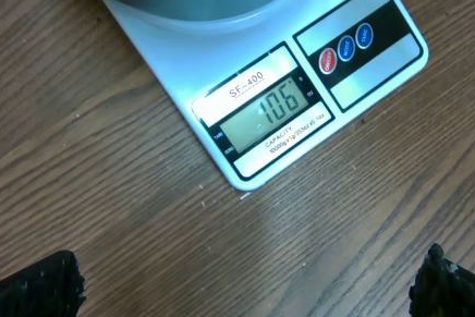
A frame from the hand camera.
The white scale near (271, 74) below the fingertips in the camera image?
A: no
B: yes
A: no
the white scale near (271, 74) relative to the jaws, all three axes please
1.0 cm to the right, 1.8 cm up and 13.6 cm forward
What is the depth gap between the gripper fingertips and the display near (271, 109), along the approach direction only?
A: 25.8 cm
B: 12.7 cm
B: 12.7 cm
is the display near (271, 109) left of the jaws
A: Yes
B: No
B: No
